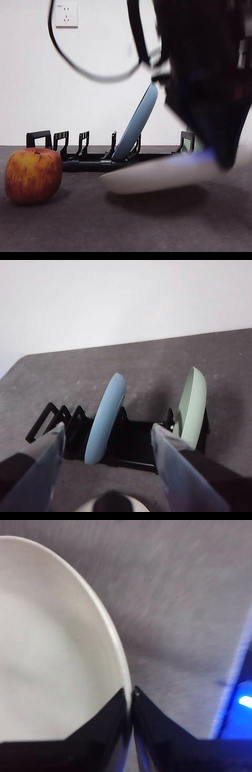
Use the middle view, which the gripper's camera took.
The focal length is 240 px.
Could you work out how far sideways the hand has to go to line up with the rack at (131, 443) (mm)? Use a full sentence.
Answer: In the left-right direction, the rack at (131, 443) is displaced from the claw by 52 mm to the right.
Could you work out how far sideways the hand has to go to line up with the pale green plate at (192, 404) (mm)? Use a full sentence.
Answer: In the left-right direction, the pale green plate at (192, 404) is displaced from the claw by 118 mm to the right.
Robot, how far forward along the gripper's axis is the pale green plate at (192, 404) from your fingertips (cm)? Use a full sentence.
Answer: Projected onto the approach axis, the distance from the fingertips to the pale green plate at (192, 404) comes to 18.4 cm.
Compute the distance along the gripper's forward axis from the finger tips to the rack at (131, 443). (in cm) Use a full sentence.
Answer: Counting only the direction the gripper points, the rack at (131, 443) is ahead of the jaw tips by 34.0 cm.
